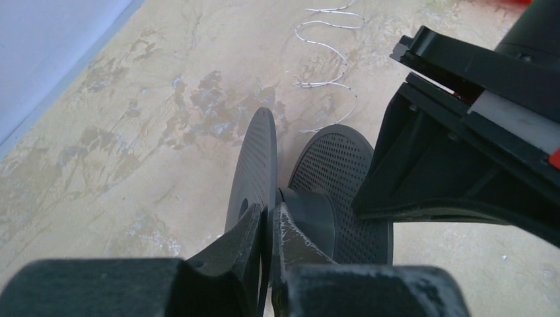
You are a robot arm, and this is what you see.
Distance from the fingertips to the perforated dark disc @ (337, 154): nine centimetres.
